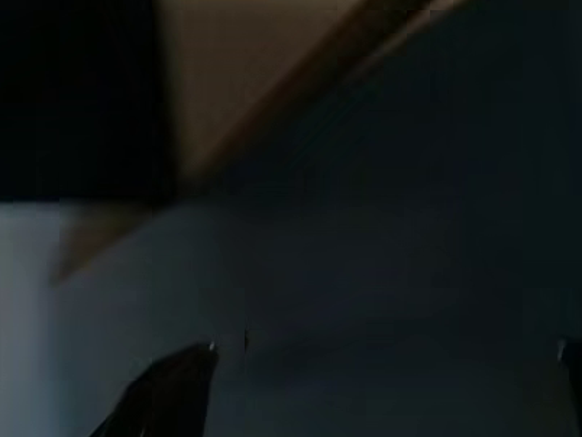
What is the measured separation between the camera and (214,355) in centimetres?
11.0

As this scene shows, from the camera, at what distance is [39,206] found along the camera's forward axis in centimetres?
86.3

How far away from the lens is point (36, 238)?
33.70 inches

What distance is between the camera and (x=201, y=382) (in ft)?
0.334

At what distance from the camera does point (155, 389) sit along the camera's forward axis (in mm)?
91

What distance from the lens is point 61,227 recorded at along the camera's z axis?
0.867 m
